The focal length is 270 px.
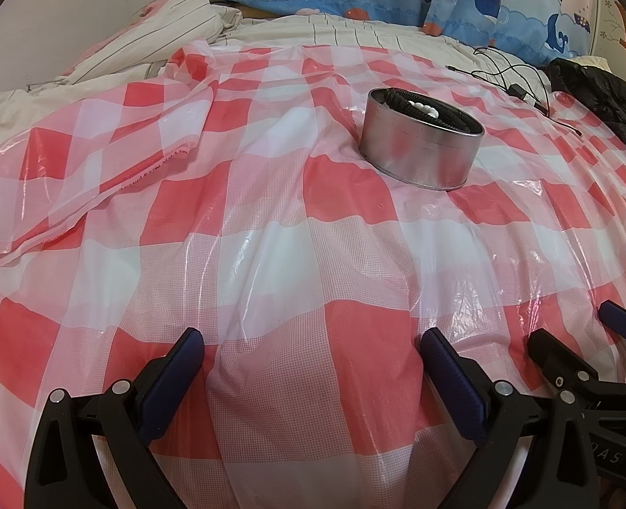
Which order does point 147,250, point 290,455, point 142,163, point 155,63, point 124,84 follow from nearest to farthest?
point 290,455, point 147,250, point 142,163, point 124,84, point 155,63

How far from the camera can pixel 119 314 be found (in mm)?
104

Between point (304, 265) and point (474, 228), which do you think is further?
point (474, 228)

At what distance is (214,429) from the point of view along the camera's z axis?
7.8cm

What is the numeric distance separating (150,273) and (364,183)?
13.1 cm

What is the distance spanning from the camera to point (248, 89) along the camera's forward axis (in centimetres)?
26.0

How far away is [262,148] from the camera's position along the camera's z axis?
0.524ft

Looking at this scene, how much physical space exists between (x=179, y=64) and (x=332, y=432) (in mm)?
456

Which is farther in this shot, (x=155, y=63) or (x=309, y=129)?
(x=155, y=63)

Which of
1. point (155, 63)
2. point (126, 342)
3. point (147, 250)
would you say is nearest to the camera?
point (126, 342)

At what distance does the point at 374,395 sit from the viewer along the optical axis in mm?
85

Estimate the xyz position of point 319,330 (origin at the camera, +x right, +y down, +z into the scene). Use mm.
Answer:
(3, 30, 102)

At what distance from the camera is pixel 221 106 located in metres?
0.210

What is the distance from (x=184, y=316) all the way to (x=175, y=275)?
0.023 metres

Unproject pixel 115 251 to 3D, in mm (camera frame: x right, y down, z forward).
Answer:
(-116, -2, 126)

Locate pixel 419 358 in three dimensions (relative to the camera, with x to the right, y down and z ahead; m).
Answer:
(0.043, 0.042, 0.096)

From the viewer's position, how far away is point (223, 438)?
0.076 meters

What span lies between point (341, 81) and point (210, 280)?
0.288m

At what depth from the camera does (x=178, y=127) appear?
171mm

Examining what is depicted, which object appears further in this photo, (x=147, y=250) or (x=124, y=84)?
(x=124, y=84)

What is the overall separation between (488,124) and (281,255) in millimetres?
313

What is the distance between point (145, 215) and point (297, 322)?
116mm

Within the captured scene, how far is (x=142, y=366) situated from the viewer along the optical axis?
9.1cm
